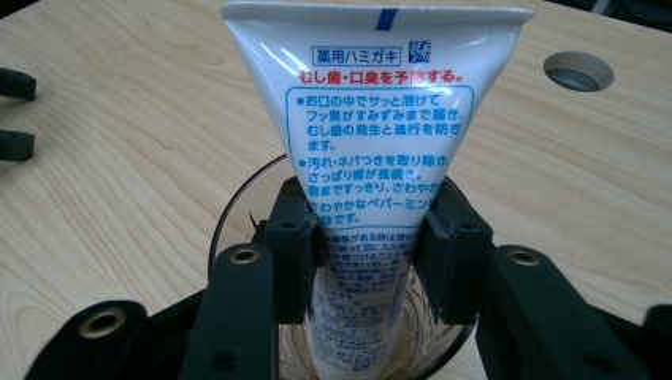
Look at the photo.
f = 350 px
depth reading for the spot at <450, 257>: 74 millimeters
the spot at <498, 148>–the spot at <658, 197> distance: 93 millimeters
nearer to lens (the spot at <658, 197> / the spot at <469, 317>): the spot at <469, 317>
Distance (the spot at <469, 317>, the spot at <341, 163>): 46 millimeters
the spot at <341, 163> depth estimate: 77 millimeters
